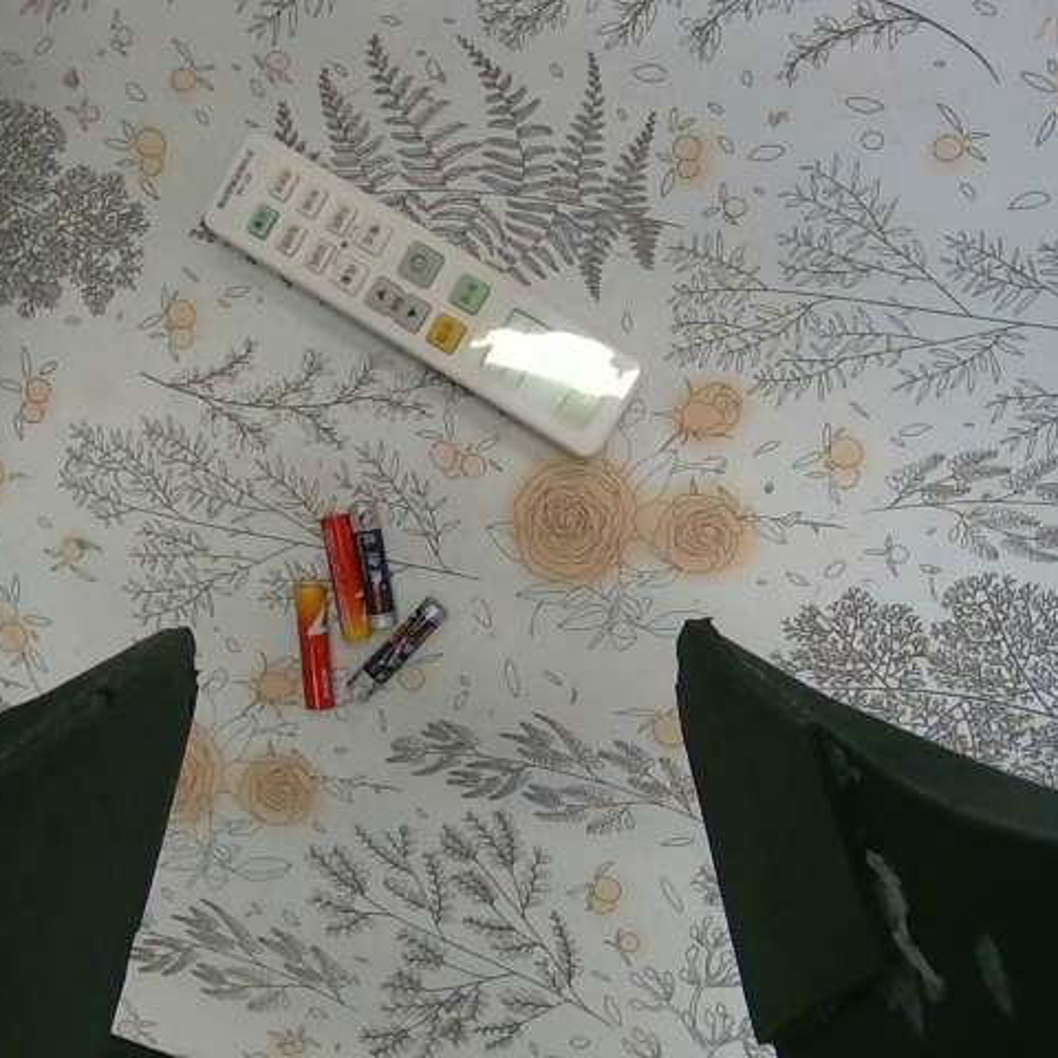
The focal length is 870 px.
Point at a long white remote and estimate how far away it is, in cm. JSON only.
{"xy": [426, 296], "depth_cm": 27.0}
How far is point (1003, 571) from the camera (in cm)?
27.1
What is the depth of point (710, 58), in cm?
27.1
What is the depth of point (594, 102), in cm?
27.7
